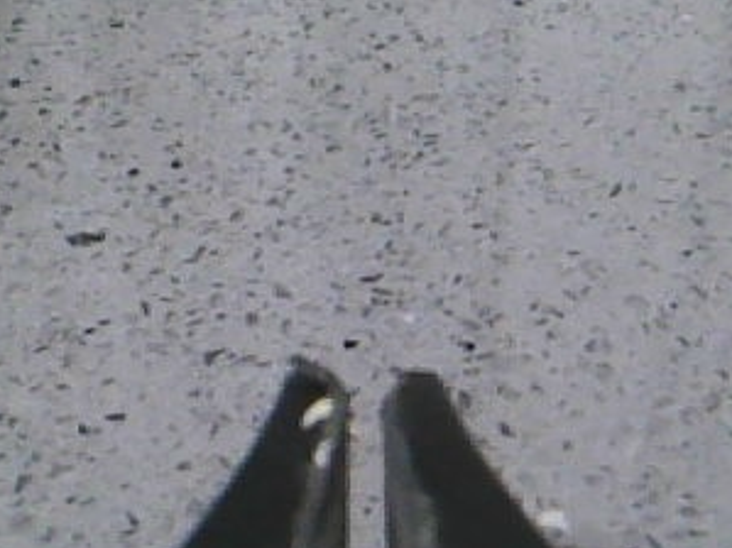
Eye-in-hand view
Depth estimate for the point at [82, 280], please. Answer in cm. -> 19.2
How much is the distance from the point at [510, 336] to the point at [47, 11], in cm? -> 12.9
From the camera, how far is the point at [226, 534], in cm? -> 8.8
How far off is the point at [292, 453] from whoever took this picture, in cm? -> 9.9
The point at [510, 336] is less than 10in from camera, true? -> Yes.
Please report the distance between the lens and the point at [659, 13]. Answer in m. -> 0.248
